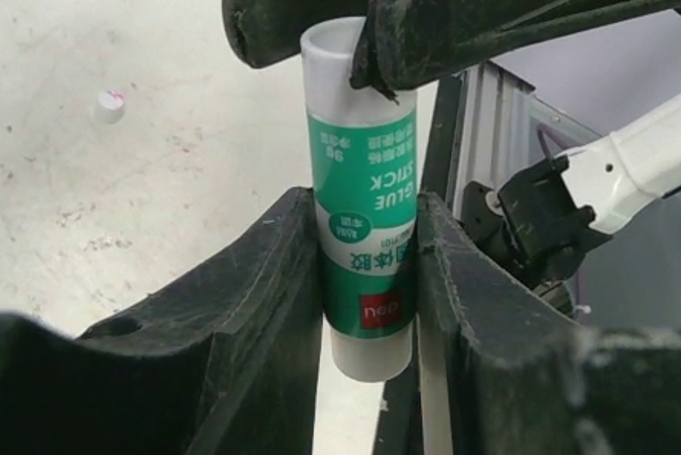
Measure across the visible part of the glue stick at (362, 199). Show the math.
True size: about 1.8 cm
Endpoints: (316, 203), (415, 195)
Apparent size = sqrt((415 - 316)^2 + (203 - 195)^2) = 99 px
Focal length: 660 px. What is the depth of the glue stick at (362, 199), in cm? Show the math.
Depth = focal length * true size / apparent size = 660 * 1.8 / 99 = 12.0 cm
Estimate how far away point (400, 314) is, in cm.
13.0
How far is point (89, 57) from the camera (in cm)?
56.4
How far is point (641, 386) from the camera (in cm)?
3.2
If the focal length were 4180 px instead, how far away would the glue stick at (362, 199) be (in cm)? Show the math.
Depth = focal length * true size / apparent size = 4180 * 1.8 / 99 = 76.0 cm
